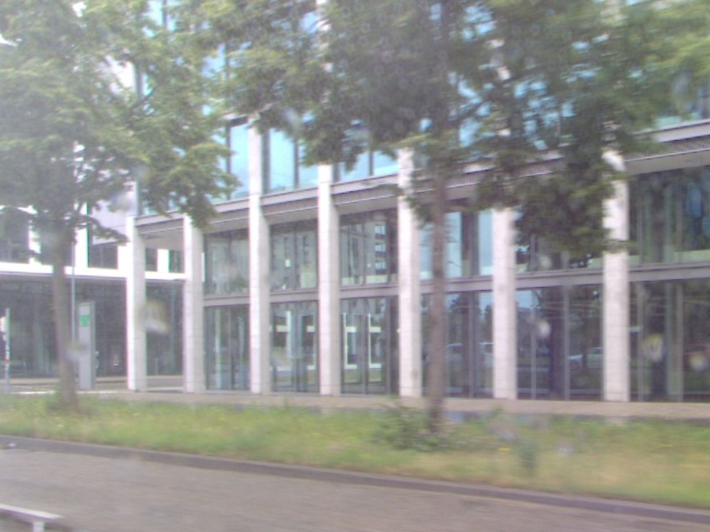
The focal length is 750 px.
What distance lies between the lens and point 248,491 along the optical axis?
8.70 m

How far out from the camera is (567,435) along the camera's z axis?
12.1 m

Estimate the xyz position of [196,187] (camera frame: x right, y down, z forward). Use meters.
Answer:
(-3.45, -1.67, 18.39)

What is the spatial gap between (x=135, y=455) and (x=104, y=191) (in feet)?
20.5

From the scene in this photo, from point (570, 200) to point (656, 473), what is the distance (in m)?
4.30

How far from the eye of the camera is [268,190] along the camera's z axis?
30983 mm

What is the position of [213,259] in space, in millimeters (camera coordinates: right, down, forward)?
(-6666, -187, 39031)

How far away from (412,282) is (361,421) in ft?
31.2

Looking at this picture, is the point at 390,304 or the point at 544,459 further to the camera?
the point at 390,304

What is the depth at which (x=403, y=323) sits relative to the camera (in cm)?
2532

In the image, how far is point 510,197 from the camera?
11.8m

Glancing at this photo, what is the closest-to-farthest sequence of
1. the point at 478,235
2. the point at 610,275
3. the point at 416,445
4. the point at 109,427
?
the point at 416,445 < the point at 109,427 < the point at 610,275 < the point at 478,235

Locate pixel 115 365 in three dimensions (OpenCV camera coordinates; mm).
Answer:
(-17372, 7289, 60164)

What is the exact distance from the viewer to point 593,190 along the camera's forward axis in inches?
423

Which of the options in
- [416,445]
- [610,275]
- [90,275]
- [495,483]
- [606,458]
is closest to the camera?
[495,483]

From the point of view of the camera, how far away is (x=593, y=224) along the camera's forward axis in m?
11.1

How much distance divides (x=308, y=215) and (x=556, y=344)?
435 inches

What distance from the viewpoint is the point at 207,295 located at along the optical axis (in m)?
35.9

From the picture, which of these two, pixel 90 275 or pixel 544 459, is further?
pixel 90 275

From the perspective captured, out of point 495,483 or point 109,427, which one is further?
point 109,427

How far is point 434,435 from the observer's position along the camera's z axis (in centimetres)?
1044

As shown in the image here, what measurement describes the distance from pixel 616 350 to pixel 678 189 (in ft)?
16.7

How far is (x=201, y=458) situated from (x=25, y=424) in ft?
18.8
